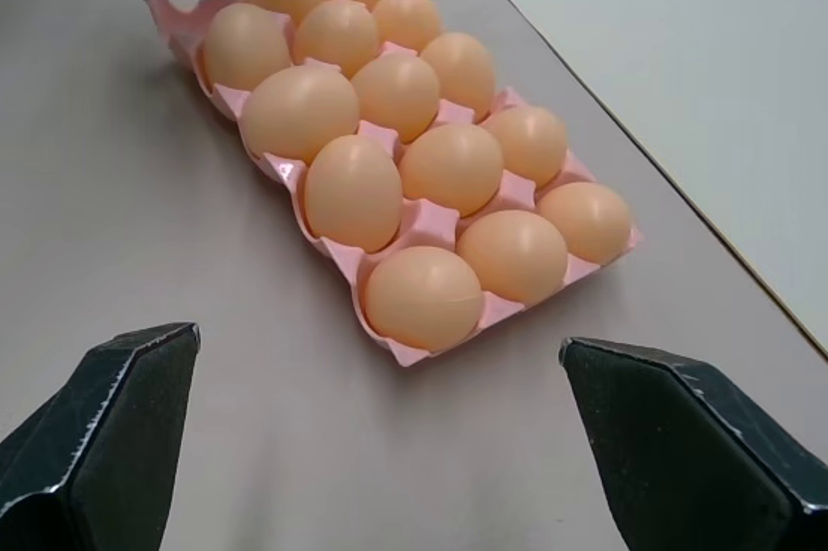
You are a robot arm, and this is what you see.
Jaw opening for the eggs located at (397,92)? about 3.9cm
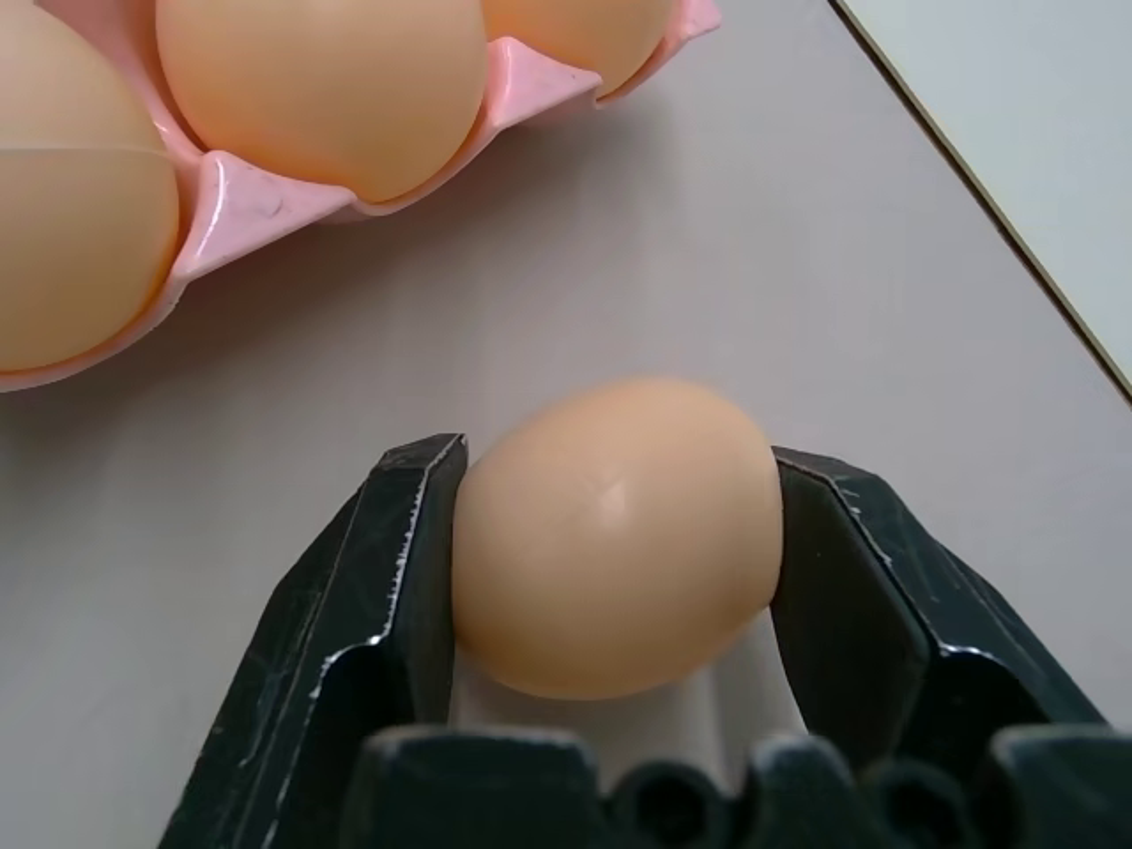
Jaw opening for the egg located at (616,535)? about 3.9cm
